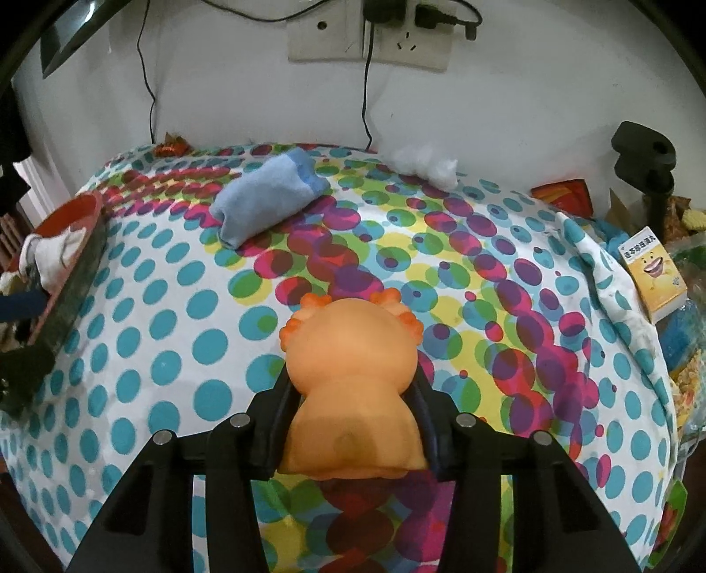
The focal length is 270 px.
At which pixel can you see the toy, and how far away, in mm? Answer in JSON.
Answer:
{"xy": [351, 379], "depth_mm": 86}

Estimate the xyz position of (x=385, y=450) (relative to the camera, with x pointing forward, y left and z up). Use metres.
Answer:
(0.068, -0.010, -0.043)

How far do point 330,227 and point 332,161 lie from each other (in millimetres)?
115

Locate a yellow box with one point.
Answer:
[653, 273]

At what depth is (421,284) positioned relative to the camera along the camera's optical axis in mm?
175

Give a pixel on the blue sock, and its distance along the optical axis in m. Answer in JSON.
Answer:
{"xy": [269, 194], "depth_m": 0.182}

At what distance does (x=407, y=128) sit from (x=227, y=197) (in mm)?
208

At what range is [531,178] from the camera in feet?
0.808

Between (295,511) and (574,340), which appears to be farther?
(574,340)

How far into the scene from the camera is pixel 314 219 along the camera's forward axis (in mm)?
212

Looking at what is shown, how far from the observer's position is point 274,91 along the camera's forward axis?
0.246 metres

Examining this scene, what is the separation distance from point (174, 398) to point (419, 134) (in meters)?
0.327

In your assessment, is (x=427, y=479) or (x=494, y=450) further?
(x=427, y=479)

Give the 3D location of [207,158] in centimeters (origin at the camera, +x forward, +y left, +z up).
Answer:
(29.6, 19.7, 19.2)

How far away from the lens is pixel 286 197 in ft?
0.627

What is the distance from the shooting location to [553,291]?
0.175m

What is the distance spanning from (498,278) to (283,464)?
0.182 meters

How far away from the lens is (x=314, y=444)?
0.230ft

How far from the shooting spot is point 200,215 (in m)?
0.219
